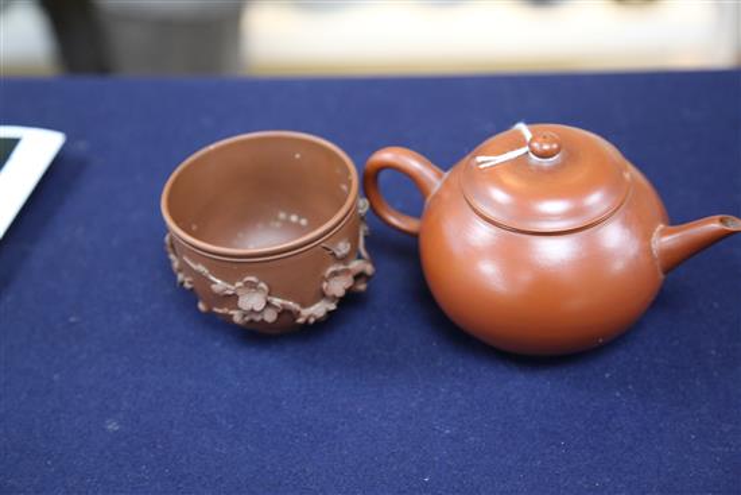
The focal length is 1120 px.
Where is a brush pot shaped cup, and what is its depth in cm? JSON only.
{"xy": [267, 228], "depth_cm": 51.4}
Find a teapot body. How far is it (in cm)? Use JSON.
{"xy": [540, 271], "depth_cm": 41.3}
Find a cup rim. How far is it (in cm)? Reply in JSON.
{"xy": [268, 248], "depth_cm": 42.6}
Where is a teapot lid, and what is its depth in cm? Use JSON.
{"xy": [544, 178], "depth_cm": 41.5}
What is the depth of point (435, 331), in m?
0.475
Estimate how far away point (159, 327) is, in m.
0.487
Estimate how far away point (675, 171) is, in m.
0.548
